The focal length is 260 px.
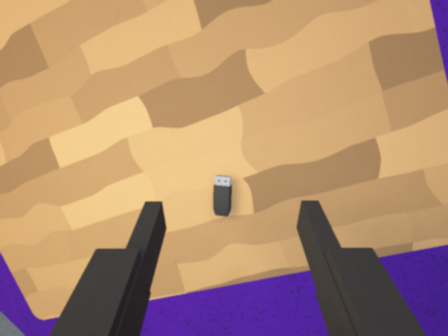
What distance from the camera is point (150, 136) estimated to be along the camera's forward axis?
9.75 inches

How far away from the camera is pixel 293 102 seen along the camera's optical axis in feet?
0.704

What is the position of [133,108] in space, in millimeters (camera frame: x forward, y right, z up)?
(245, -86, 56)

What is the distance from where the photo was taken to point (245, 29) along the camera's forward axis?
210 millimetres

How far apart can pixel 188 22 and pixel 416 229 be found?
0.259m

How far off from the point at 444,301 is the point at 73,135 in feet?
1.244

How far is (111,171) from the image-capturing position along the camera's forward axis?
26.5 centimetres

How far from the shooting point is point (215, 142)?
0.774 ft

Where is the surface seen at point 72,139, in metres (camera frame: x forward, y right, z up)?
(0.266, -0.155, 0.029)

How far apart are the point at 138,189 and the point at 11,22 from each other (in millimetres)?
202

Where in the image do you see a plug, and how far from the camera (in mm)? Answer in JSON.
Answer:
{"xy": [222, 195], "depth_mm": 238}

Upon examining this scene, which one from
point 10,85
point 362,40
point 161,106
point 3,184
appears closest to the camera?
point 362,40

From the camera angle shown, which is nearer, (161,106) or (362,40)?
(362,40)

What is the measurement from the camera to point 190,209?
25.7 centimetres

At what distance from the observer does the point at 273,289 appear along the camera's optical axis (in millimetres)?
258

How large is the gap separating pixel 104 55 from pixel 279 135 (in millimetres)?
176

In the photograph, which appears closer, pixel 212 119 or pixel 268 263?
pixel 212 119

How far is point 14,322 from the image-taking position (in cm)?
35.0
